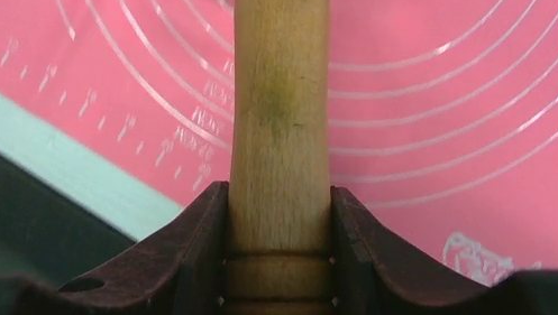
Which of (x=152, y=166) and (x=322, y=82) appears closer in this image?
(x=322, y=82)

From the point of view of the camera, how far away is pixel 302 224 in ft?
0.412

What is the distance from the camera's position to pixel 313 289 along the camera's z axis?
0.123 metres

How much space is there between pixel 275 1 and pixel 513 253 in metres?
0.160

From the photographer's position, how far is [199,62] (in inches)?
7.97

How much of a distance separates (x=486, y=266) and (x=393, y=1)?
0.124m

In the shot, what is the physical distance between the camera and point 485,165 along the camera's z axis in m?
0.210

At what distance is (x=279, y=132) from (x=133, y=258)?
55 mm

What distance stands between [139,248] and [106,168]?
0.420 feet

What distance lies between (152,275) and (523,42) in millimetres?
183

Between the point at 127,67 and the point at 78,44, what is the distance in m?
0.022

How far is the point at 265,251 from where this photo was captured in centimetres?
12.4

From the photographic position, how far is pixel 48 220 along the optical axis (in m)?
0.218

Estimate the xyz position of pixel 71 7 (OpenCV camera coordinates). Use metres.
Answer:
(-0.085, -0.062, 0.199)

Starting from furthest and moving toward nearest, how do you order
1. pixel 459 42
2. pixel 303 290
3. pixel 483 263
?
pixel 483 263
pixel 459 42
pixel 303 290

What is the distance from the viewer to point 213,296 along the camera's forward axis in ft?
0.389

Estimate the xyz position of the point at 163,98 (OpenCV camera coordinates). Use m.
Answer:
(-0.049, -0.025, 0.206)

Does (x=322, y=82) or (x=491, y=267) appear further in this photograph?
(x=491, y=267)

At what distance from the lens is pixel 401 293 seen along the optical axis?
0.213ft

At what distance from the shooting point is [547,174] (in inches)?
8.27

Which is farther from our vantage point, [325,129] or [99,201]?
[99,201]

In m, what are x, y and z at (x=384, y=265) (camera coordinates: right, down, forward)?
(0.018, 0.019, 0.084)

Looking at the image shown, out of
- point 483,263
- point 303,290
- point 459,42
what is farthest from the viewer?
point 483,263
